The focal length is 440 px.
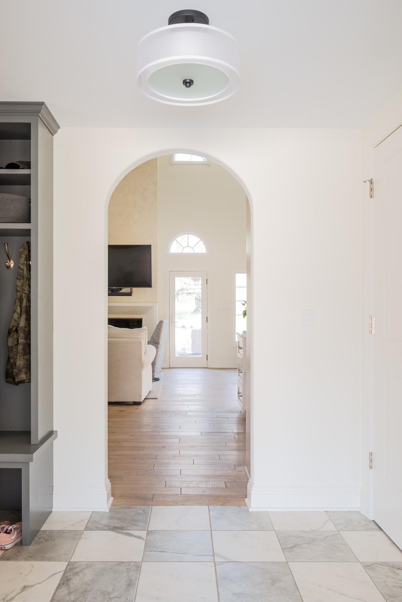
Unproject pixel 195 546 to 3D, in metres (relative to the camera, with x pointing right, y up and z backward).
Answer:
(-0.03, -1.24, -2.15)

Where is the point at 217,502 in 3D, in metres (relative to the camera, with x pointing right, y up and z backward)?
(0.10, -1.25, -2.66)

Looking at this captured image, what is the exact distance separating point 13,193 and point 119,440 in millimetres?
2335

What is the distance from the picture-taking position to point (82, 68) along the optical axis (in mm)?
2006

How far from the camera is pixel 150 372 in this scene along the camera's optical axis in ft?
19.5

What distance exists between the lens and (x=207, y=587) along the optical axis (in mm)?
1820

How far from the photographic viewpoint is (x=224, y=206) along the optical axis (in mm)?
8949

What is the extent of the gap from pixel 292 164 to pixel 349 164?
0.34 meters

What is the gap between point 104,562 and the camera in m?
2.00

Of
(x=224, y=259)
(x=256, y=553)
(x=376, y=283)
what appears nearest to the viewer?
(x=256, y=553)

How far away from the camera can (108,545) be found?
7.05ft

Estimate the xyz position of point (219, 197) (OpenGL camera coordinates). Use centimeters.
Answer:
(36, 211, -897)

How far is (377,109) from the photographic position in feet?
7.98

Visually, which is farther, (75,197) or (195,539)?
(75,197)

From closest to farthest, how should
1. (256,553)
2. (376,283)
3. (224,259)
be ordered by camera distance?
(256,553)
(376,283)
(224,259)

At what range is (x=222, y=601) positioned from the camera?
5.66 ft

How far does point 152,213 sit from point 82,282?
20.4 feet

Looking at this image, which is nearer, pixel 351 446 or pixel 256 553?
pixel 256 553

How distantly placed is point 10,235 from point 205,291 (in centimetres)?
640

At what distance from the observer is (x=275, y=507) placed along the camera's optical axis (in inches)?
101

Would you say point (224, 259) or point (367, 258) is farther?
point (224, 259)

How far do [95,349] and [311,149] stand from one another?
1.77m

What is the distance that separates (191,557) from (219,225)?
742 centimetres
